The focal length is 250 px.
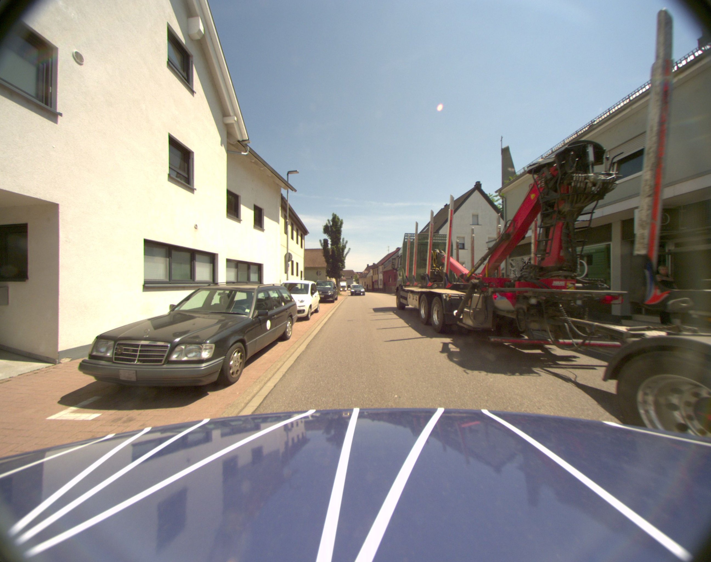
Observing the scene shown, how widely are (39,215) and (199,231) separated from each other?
12.3 ft

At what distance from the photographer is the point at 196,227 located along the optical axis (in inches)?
300

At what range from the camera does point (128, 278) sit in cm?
540

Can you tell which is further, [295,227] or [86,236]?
[295,227]

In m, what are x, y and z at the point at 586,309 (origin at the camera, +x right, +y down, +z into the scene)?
(3.38, 0.38, 3.68)

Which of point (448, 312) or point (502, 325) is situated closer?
point (502, 325)

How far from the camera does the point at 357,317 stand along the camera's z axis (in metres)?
11.5

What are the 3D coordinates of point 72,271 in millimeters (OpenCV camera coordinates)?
(-4994, -221, 4383)

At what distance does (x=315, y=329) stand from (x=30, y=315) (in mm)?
6130

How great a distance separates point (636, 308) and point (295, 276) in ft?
60.6

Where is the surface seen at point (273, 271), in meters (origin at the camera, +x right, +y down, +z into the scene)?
(-4.72, -0.69, 14.09)

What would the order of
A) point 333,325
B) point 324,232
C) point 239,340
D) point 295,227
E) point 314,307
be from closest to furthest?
point 239,340
point 333,325
point 314,307
point 295,227
point 324,232

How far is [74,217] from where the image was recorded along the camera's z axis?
4.38 m

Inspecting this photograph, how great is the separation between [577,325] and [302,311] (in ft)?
25.0

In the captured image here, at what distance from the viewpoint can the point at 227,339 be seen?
3.65 m

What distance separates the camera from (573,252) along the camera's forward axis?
14.6 feet

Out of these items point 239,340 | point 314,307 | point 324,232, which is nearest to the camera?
point 239,340

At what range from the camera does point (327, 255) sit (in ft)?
100

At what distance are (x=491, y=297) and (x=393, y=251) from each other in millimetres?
61917

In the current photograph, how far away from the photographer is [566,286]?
13.7ft

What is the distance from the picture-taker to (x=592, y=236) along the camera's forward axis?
3851mm

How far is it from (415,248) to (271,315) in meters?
8.04

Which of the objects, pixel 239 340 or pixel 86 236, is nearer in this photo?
pixel 239 340
